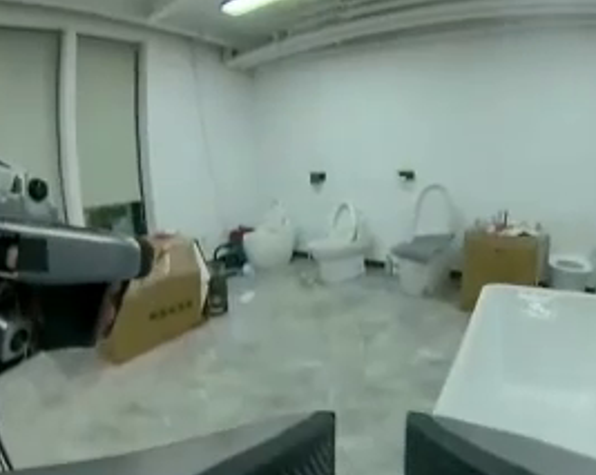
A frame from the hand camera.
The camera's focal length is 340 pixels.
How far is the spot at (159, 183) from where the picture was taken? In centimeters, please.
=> I'd estimate 360.1 cm.
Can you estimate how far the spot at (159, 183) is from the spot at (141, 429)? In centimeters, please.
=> It comes to 271.1 cm.
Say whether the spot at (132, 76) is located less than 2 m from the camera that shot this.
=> no
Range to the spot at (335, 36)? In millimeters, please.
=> 3054 mm or so.
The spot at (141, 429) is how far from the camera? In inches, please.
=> It's 56.3 in away.
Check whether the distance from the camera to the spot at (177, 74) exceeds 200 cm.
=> yes
